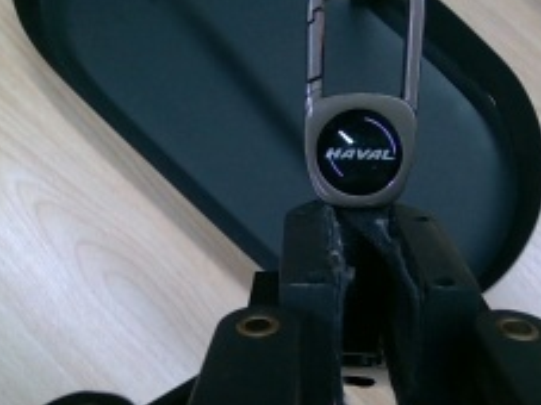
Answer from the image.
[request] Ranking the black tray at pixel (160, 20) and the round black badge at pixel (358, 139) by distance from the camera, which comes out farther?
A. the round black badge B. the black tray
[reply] B
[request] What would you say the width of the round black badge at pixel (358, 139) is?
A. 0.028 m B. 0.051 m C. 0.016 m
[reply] C
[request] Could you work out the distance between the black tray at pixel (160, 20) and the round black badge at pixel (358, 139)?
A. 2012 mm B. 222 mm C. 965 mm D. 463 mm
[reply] B
